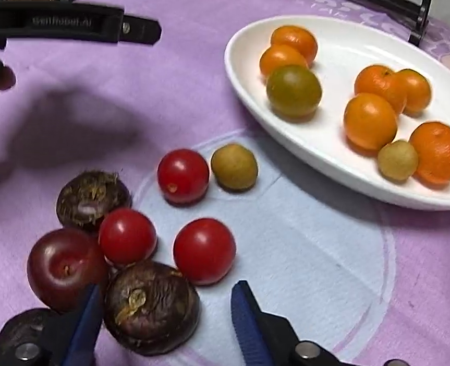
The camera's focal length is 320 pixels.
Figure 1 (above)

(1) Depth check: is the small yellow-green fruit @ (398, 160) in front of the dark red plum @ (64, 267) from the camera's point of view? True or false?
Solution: false
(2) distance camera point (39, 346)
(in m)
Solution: 0.065
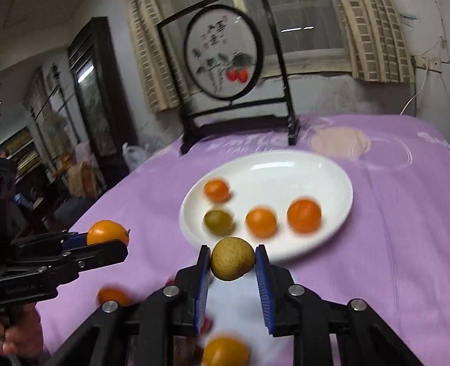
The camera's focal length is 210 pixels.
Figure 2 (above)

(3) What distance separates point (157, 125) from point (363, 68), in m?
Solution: 1.440
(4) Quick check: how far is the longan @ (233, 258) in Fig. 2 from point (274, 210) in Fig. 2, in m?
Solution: 0.201
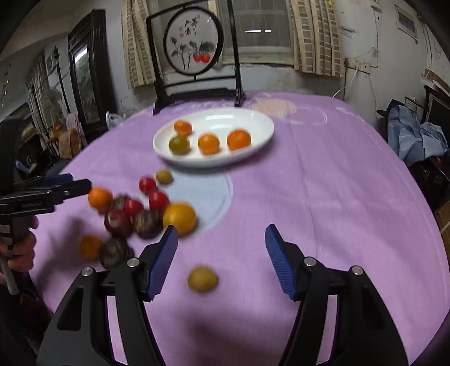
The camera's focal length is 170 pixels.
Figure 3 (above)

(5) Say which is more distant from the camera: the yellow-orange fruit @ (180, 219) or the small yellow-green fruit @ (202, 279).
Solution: yellow-orange fruit
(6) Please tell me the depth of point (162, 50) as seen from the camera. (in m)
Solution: 1.013
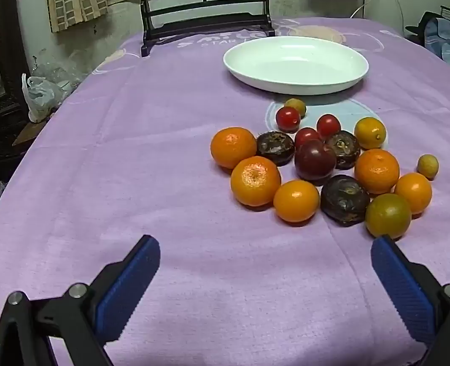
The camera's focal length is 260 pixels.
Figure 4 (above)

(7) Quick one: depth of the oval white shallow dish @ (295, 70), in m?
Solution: 0.420
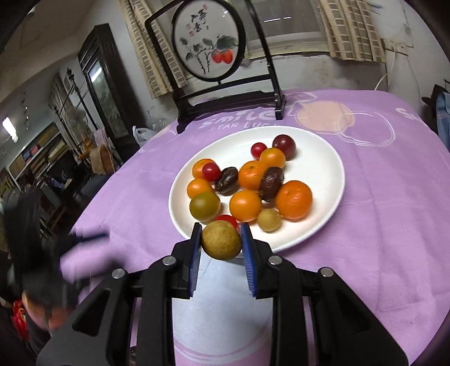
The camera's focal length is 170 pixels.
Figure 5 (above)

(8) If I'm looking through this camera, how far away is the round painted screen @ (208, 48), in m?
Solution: 0.389
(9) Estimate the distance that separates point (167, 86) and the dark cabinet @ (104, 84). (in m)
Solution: 0.779
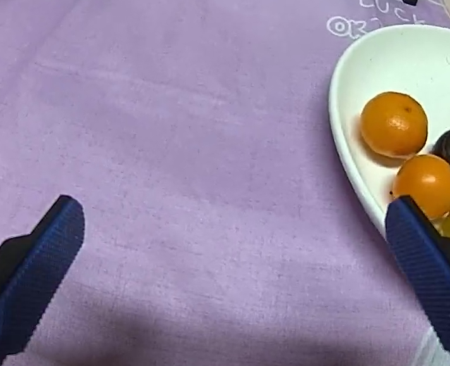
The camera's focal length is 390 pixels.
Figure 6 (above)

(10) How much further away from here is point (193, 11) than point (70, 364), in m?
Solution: 0.151
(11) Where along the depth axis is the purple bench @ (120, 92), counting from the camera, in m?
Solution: 0.237
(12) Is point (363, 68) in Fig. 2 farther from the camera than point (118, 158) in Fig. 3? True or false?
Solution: true
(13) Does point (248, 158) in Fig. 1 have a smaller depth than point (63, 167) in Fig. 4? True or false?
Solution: true
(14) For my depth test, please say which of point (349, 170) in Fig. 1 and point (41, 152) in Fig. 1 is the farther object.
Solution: point (41, 152) in Fig. 1
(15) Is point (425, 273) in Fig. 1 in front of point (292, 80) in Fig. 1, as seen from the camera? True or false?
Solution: true
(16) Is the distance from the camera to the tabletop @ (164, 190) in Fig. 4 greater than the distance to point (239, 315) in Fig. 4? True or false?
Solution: true
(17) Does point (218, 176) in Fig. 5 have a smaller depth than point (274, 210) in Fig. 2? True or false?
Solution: true
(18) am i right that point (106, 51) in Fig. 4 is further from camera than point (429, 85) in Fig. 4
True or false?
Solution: true
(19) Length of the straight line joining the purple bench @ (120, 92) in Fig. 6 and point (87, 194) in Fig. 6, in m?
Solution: 0.077
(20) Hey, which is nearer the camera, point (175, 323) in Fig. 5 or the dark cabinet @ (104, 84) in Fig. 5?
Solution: point (175, 323) in Fig. 5
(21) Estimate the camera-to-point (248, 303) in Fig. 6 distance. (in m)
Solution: 0.176
